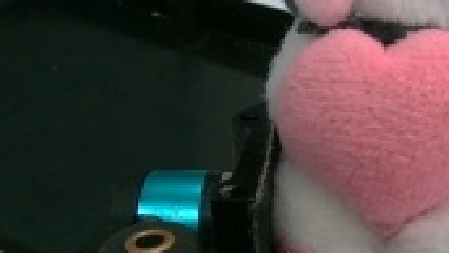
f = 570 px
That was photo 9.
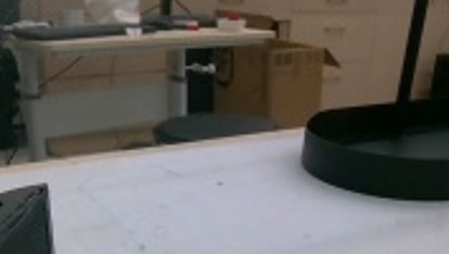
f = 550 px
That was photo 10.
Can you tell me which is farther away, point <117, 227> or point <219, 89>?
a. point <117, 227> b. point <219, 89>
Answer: b. point <219, 89>
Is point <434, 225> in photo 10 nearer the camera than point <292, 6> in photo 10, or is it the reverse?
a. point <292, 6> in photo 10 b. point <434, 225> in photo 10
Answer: b. point <434, 225> in photo 10
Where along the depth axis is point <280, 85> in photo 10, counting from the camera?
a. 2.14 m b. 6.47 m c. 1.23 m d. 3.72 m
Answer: a. 2.14 m
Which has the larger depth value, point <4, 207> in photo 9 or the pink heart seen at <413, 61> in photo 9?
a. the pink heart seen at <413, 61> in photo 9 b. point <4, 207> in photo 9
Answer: b. point <4, 207> in photo 9
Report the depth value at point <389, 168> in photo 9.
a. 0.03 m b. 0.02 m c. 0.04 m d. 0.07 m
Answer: d. 0.07 m
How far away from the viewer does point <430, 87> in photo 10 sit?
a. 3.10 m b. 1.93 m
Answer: a. 3.10 m
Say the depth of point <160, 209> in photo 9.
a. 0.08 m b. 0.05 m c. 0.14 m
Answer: a. 0.08 m
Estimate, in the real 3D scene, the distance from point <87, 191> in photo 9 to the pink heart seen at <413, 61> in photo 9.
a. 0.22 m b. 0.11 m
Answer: a. 0.22 m
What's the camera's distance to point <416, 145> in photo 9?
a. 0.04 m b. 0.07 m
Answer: b. 0.07 m
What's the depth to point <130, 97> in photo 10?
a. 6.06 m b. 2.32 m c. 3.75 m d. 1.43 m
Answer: b. 2.32 m
